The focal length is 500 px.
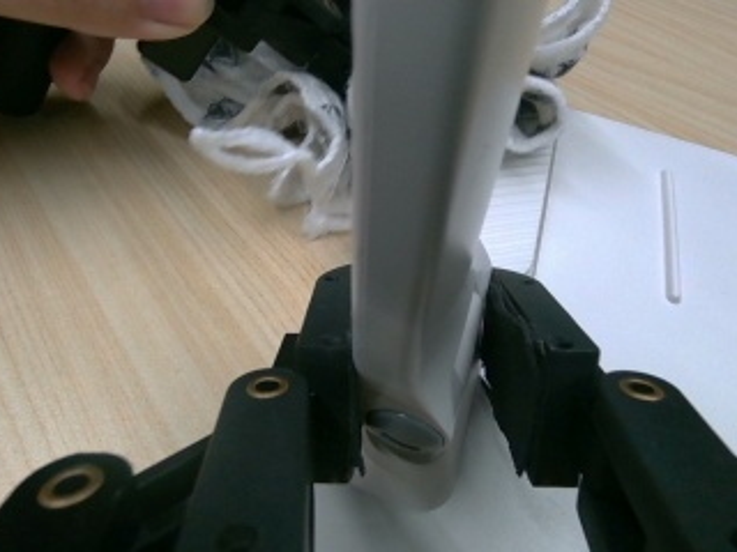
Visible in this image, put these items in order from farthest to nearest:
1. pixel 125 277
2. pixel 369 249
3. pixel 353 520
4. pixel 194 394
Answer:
pixel 125 277
pixel 194 394
pixel 353 520
pixel 369 249

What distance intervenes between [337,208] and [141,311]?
0.07m

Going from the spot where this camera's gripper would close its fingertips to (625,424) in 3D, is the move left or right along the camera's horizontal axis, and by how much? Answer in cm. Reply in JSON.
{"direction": "right", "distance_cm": 1.9}

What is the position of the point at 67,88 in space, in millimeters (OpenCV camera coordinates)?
(-96, -60, 160)

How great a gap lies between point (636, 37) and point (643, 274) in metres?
0.17

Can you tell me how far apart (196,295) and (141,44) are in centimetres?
8.0

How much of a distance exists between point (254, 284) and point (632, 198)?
12.3cm

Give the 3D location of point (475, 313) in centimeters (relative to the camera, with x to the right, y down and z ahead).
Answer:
(1.9, 0.7, 8.9)

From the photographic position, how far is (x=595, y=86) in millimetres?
220

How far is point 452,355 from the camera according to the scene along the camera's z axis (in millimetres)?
73

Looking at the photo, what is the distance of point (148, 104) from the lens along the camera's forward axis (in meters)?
0.20

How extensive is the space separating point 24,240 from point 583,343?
0.16 metres

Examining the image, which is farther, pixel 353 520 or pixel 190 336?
pixel 190 336

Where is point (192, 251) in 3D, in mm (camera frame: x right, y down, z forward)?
(-53, -7, 152)

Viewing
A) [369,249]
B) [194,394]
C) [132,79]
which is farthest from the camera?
[132,79]

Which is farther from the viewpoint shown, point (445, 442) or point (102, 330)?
point (102, 330)

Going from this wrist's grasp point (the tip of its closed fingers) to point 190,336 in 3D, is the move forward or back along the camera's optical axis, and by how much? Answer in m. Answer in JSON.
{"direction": "forward", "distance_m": 0.021}

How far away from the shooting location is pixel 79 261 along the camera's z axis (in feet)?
0.48

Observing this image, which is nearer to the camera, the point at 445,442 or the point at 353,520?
the point at 445,442

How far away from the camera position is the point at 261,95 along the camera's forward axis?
167 millimetres

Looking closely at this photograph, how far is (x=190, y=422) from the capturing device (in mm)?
119

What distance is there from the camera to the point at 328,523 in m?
0.10

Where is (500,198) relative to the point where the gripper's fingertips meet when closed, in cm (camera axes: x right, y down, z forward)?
(3.4, -3.3, 5.7)

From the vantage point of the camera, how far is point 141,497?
0.06m

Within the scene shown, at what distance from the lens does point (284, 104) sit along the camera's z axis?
0.16 meters

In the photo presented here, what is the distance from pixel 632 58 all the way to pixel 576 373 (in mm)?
228

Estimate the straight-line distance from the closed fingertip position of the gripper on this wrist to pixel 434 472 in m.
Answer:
0.04
